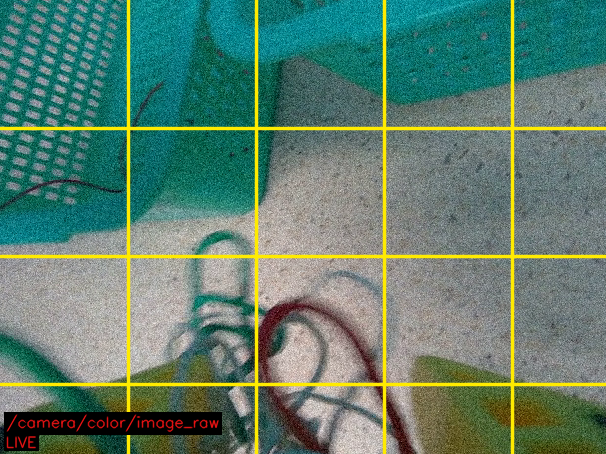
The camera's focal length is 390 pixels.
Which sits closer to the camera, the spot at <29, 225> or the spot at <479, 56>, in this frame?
the spot at <479, 56>
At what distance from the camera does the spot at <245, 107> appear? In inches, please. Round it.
9 inches
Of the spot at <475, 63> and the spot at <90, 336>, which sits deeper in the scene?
the spot at <90, 336>
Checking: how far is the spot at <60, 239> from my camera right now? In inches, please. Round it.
7 inches
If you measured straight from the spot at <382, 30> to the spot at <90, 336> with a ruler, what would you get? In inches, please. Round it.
12 inches
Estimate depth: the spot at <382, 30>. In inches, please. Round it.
4 inches
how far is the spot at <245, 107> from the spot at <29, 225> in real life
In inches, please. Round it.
5 inches
